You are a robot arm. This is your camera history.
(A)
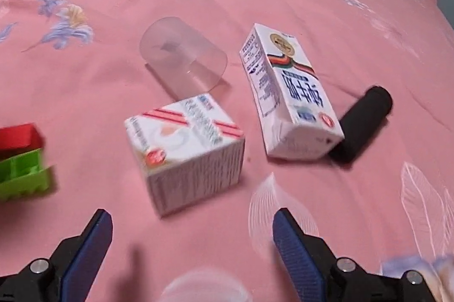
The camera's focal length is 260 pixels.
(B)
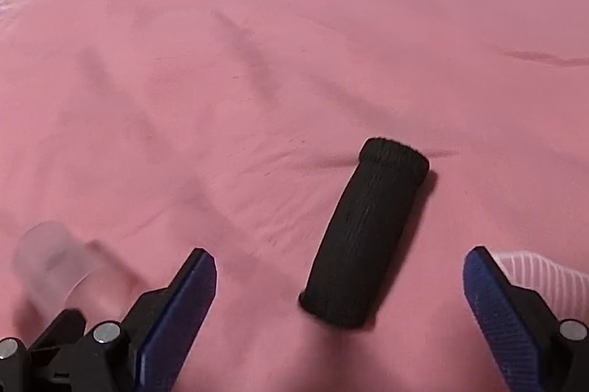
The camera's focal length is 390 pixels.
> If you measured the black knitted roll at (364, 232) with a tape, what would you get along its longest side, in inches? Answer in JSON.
{"result_in": 3.3}
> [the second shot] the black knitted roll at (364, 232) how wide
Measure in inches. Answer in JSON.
{"result_in": 1.3}
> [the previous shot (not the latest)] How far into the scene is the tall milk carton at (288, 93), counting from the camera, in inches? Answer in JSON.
{"result_in": 6.6}
